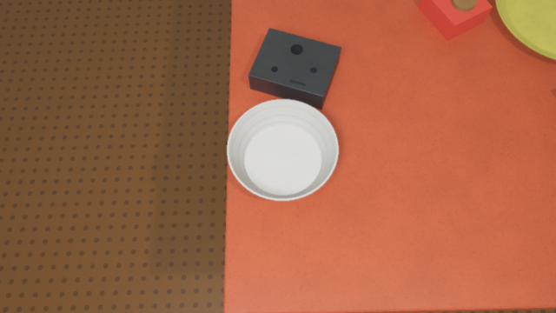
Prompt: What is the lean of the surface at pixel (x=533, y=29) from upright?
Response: 90°.

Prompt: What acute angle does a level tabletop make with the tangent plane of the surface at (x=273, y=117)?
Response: 64°.

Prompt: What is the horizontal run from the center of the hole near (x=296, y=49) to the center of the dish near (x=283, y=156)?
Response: 0.16 metres.

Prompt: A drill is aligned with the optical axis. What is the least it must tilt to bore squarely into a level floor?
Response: 24°.

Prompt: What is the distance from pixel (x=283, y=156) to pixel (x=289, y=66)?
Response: 0.13 metres.

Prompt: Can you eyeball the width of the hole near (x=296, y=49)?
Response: 0.02 metres.

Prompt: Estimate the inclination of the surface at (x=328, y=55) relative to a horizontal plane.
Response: 0°.

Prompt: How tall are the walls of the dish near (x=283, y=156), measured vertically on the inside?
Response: 0.04 metres.

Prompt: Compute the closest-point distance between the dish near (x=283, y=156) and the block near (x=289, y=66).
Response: 0.02 metres.

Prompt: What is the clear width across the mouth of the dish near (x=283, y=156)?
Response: 0.14 metres.

